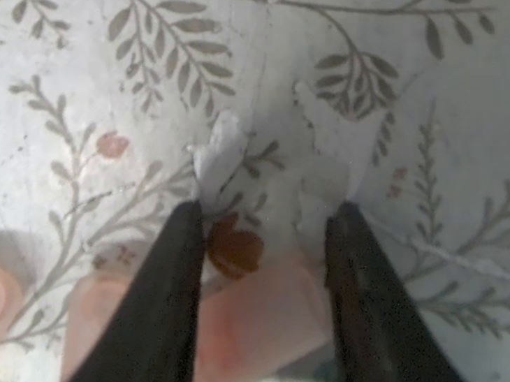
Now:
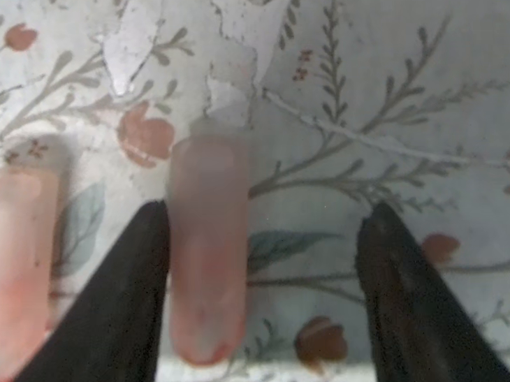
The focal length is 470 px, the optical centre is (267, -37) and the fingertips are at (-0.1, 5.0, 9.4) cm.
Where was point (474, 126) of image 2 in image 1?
out of view
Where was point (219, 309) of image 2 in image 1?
out of view
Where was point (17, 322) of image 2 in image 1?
out of view
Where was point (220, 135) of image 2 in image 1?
[309, 251]
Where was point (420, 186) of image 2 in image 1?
out of view
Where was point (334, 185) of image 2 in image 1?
[428, 307]
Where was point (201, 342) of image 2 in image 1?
out of view
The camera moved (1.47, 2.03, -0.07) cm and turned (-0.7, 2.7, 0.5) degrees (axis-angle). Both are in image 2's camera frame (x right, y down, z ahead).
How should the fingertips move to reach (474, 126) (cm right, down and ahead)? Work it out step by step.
Match in image 1: out of view, so can't triangulate
Estimated depth ≈ 9.7 cm
Right of the camera ≈ 4.3 cm
Down from the camera ≈ 3.2 cm
Offset = (right, down, depth) - fingertips = (4.3, 3.2, 9.7) - (-0.1, 5.0, 9.4) = (4.4, -1.8, 0.3) cm
If I closed now, would that point be between the fingertips? maybe
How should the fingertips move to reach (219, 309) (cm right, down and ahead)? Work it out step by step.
Match in image 1: out of view, so can't triangulate
Estimated depth ≈ 9.2 cm
Right of the camera ≈ -0.9 cm
Down from the camera ≈ 6.4 cm
Offset = (right, down, depth) - fingertips = (-0.9, 6.4, 9.2) - (-0.1, 5.0, 9.4) = (-0.8, 1.4, -0.2) cm
If I closed now, would that point be between the fingertips? maybe
